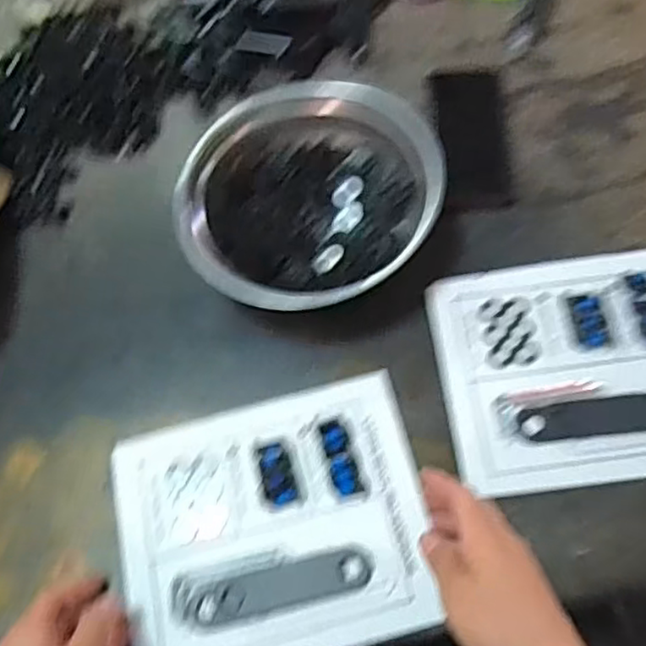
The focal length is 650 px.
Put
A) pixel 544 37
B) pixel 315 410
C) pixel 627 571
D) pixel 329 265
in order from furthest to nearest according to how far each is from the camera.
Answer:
pixel 544 37 > pixel 329 265 > pixel 315 410 > pixel 627 571

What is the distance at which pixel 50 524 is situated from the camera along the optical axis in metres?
0.51

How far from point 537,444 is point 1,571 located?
1.364 ft

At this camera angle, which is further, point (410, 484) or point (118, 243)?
point (118, 243)

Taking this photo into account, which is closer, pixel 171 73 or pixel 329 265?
pixel 329 265

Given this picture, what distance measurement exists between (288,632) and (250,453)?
13.3 cm

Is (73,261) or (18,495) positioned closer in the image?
(18,495)

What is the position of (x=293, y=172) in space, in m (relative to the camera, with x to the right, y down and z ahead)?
(-0.027, -0.143, 0.629)

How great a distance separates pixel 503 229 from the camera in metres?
0.59

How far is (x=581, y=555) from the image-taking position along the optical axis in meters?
0.45

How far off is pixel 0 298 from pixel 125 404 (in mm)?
171

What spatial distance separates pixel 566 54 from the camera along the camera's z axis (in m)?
0.67

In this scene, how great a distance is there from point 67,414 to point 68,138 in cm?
30.4

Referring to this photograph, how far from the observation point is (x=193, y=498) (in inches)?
19.99

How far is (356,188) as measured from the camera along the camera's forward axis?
0.61m

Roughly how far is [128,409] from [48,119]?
344mm

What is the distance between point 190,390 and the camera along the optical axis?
1.807 ft

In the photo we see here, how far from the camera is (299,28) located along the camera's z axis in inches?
27.50

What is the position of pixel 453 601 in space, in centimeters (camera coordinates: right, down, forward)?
(7.5, 16.0, 37.0)

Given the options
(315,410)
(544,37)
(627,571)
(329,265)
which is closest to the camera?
(627,571)

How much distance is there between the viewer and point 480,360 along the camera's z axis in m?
0.53

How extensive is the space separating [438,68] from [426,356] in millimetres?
325

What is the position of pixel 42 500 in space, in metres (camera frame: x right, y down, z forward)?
(-0.218, 0.139, 0.521)
